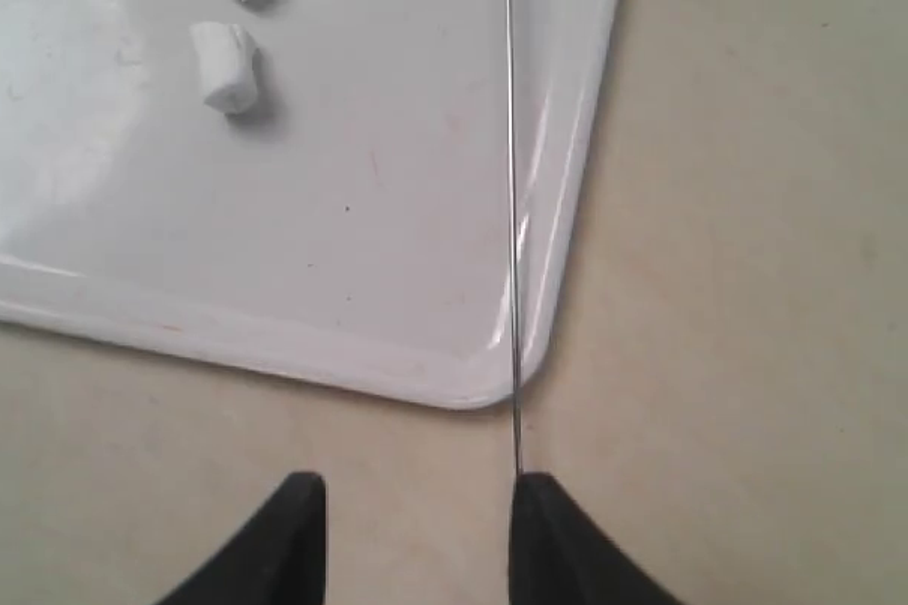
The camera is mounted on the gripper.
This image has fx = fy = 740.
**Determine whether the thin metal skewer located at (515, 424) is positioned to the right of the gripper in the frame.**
Yes.

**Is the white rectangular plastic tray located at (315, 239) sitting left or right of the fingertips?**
Left.

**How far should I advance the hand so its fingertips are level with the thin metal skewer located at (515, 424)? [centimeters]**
Approx. 12.9 centimeters.

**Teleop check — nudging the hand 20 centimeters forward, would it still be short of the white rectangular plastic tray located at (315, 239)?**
No.

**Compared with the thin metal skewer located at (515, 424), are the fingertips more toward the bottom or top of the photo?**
Bottom.

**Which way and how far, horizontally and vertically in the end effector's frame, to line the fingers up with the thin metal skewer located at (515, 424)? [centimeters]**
Right by 3.4 centimeters, then down by 5.0 centimeters.

